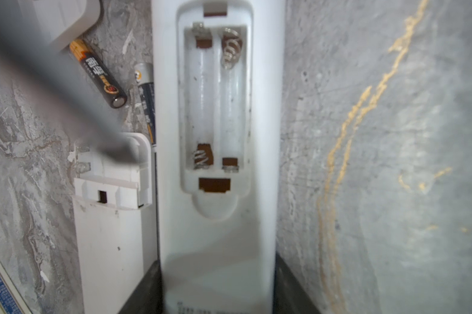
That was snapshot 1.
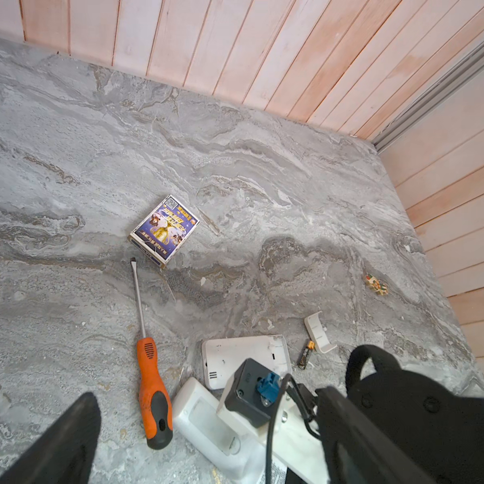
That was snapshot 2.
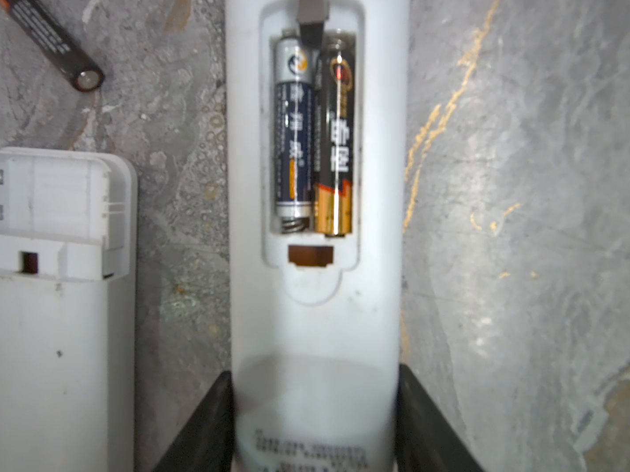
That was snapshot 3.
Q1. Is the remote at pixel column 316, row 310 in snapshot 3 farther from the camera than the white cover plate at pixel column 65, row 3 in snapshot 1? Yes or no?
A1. no

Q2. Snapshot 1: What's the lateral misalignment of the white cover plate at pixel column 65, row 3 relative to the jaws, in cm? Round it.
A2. 9 centimetres to the left

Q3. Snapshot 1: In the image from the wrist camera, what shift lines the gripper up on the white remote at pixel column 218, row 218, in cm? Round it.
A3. 0 centimetres to the right, 3 centimetres up

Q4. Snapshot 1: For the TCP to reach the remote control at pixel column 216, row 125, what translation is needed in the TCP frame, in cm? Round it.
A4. 0 centimetres to the right, 6 centimetres up, 1 centimetre forward

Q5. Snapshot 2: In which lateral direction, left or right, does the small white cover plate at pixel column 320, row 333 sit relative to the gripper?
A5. right

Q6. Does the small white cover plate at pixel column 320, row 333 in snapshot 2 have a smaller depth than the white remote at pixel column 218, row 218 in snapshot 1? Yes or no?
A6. no

